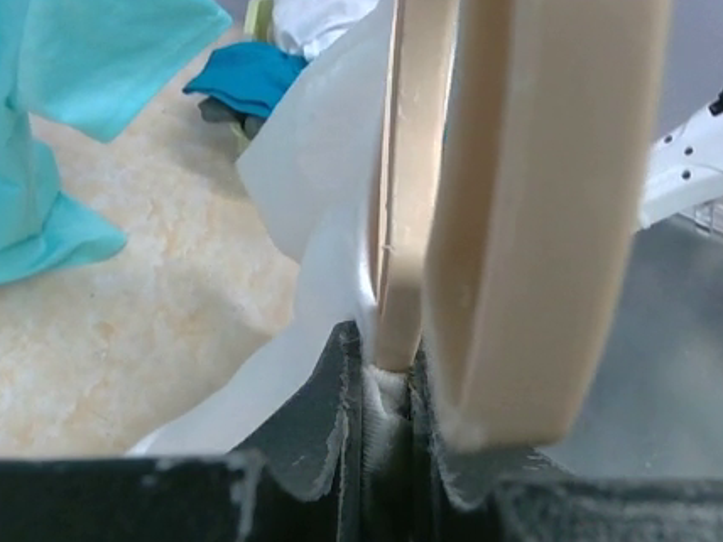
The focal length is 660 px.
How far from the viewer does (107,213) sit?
689 millimetres

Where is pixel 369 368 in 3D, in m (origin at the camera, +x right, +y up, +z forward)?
(0.001, -0.017, 0.118)

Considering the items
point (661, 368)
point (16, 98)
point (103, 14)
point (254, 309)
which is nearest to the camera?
point (103, 14)

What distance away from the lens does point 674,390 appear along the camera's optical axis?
2.378 feet

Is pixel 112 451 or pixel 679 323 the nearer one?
pixel 112 451

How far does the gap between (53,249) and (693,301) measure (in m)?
0.717

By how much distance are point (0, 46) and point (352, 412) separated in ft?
1.380

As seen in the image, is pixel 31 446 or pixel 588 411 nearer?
pixel 31 446

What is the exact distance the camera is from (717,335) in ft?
2.535

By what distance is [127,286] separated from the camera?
0.657 meters

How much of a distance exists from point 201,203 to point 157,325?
14.6 cm

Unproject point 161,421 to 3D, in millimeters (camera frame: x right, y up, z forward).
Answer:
(-181, -136, 606)

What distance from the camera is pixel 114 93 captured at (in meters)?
0.449

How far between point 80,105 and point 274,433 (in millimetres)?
417

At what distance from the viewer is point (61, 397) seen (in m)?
0.598

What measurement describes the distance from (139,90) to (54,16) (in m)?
0.075

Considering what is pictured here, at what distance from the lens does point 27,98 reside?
435mm

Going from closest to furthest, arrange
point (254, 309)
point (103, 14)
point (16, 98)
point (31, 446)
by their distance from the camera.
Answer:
point (103, 14) → point (16, 98) → point (31, 446) → point (254, 309)

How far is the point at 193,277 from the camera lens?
0.675 meters

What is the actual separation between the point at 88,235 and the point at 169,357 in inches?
5.65

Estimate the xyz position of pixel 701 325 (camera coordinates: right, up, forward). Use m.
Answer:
(0.410, -0.065, 0.775)

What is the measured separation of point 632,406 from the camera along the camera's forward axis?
2.314ft
